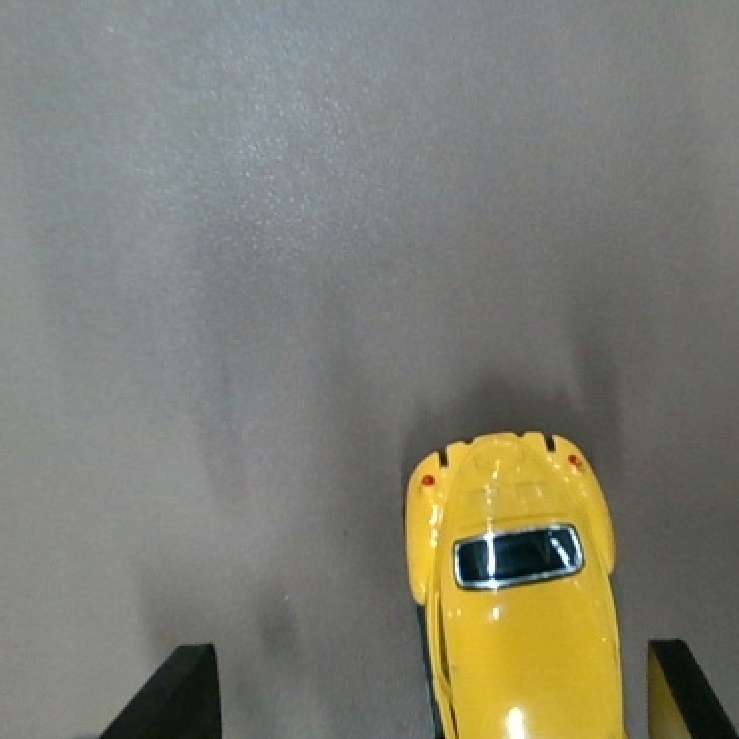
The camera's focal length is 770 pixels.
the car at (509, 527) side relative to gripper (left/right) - Right.
